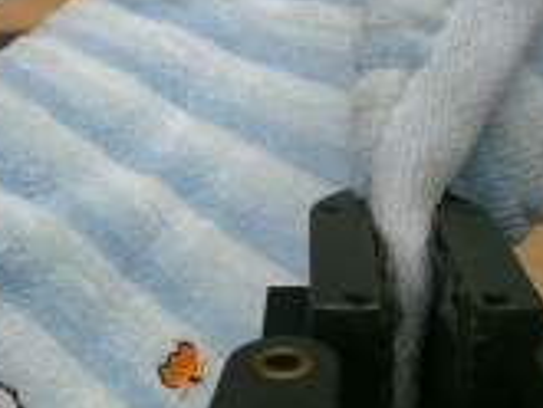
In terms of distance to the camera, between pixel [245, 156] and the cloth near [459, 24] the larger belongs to pixel [245, 156].
